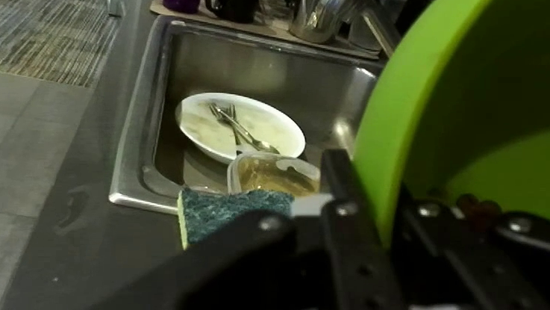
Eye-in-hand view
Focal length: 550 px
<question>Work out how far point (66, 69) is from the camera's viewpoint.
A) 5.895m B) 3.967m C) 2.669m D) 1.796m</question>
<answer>C</answer>
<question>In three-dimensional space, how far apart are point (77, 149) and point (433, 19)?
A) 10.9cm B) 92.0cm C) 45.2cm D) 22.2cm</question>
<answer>C</answer>
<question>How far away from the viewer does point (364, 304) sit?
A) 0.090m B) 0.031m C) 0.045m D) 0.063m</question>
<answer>A</answer>
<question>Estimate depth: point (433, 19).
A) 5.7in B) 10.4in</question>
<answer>A</answer>
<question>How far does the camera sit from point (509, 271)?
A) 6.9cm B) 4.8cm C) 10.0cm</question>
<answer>C</answer>
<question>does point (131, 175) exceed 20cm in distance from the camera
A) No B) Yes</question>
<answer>B</answer>
